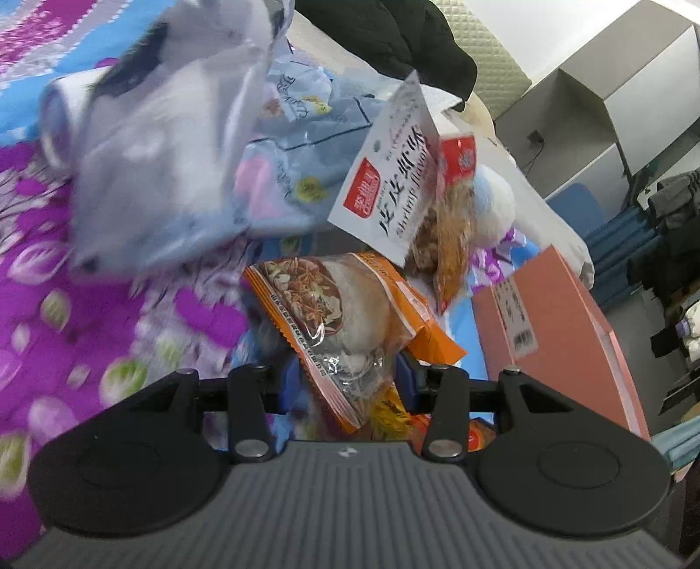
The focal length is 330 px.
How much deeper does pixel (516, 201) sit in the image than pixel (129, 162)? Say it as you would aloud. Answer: Fifty-seven centimetres
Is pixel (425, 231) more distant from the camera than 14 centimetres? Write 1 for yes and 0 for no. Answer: 1
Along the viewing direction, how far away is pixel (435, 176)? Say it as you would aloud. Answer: Twenty-five centimetres
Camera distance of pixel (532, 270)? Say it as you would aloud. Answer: Thirty centimetres
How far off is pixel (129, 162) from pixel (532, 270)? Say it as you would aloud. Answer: Thirty-four centimetres
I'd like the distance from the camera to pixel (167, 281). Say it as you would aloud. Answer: Fourteen centimetres
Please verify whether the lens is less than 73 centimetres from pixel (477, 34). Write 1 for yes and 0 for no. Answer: 0
